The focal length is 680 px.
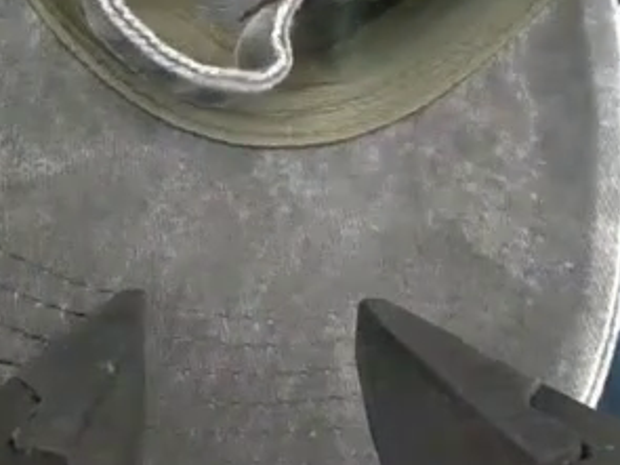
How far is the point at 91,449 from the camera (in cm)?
6.7

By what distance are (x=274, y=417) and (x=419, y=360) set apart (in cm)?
4.4

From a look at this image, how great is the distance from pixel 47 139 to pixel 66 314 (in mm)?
30

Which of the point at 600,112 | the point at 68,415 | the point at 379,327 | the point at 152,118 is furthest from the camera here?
the point at 600,112

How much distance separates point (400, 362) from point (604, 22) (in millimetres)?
106

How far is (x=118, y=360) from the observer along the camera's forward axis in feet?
0.261

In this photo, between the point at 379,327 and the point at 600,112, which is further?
the point at 600,112

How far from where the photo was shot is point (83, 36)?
0.113 m

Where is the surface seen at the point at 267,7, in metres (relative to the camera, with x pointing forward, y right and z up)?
(0.129, -0.008, 0.043)

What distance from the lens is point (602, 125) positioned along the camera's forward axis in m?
0.155

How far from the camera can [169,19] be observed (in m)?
0.126

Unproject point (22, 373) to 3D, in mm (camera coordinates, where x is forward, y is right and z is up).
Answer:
(73, -32, -16)

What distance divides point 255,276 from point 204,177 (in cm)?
2.1

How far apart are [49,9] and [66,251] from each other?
4.2cm

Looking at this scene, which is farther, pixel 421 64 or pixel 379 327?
pixel 421 64

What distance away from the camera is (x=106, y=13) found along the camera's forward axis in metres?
0.112

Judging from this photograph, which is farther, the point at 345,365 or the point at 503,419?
the point at 345,365

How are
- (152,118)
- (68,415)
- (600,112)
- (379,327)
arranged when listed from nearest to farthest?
(68,415), (379,327), (152,118), (600,112)

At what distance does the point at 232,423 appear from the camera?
117mm

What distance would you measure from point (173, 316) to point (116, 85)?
0.139 ft

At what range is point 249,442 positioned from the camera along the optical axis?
117 mm

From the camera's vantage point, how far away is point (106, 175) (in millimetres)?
117

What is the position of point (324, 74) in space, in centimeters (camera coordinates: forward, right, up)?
(14.4, 0.3, 3.3)
